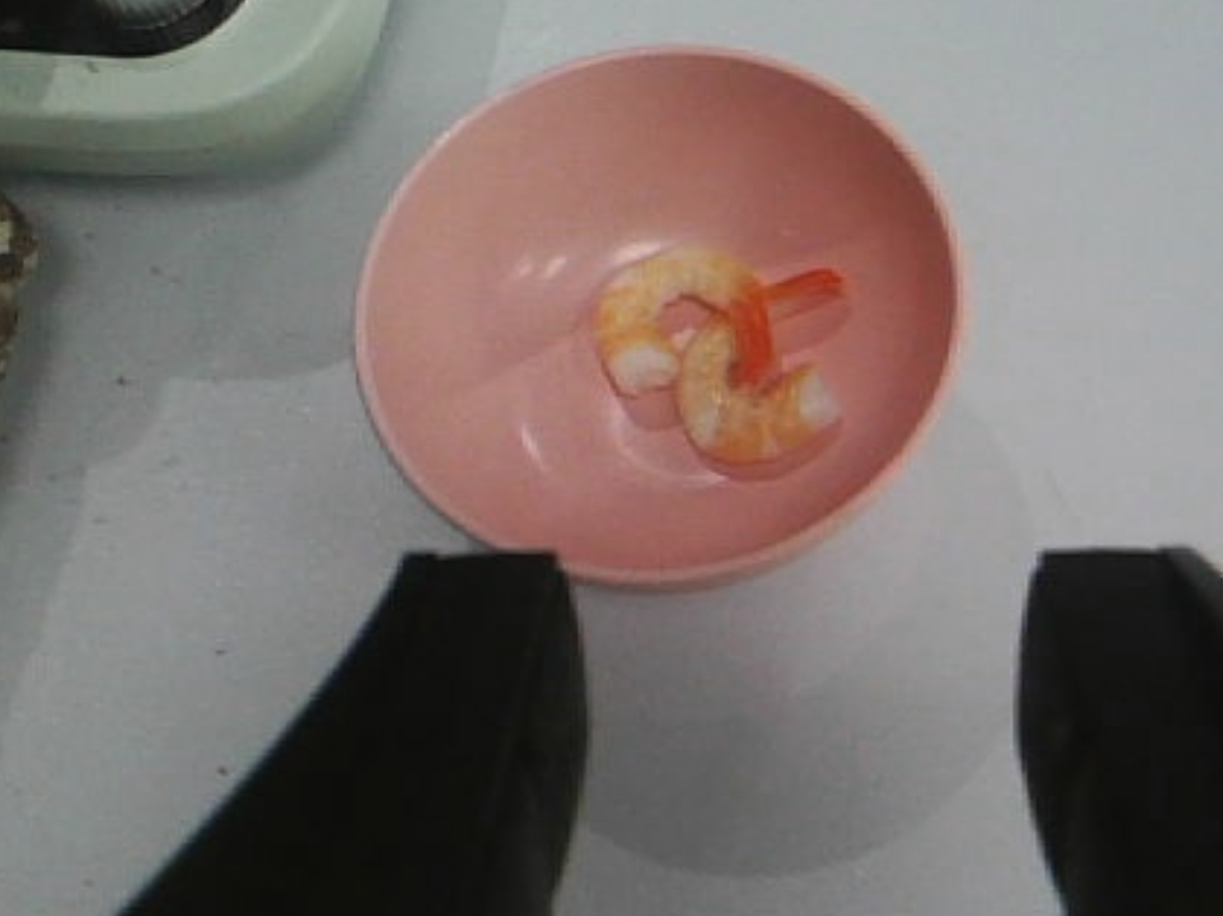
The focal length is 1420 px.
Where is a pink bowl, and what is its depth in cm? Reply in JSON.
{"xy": [617, 158], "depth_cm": 36.5}
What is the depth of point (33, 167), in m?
0.392
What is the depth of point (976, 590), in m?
0.341
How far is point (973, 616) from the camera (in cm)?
33.8
